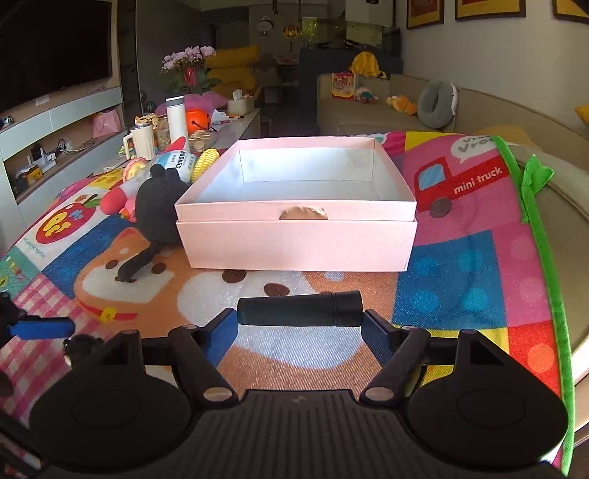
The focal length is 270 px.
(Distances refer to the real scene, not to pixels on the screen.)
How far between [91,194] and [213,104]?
1.088m

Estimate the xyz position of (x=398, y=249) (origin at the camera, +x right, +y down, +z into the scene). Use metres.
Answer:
(0.082, 0.001, 0.216)

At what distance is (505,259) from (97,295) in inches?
14.91

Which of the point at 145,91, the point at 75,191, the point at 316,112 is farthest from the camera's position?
the point at 145,91

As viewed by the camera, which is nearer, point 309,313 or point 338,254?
point 309,313

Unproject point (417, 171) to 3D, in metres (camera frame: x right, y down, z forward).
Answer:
(0.157, -0.102, 0.329)

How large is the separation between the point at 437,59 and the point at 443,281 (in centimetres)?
215.4

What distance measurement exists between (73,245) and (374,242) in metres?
0.367

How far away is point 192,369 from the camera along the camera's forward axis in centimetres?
6.5

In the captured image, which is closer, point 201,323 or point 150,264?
point 201,323

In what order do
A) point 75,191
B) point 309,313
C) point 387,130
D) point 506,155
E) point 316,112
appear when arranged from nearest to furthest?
point 309,313, point 506,155, point 75,191, point 387,130, point 316,112

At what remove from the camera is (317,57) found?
2077 mm

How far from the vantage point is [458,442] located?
36 millimetres

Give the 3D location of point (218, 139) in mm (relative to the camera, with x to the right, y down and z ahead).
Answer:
(-339, -464, 1065)

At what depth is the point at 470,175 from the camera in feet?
0.832

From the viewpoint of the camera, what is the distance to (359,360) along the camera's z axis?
6.85 inches

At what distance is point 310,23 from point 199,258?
2.950m

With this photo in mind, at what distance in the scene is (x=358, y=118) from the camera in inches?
51.50

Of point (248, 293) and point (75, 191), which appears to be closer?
point (248, 293)

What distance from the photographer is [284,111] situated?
341.5 cm

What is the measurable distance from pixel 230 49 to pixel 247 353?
315.5 centimetres

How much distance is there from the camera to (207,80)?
1.497m

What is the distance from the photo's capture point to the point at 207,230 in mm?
220
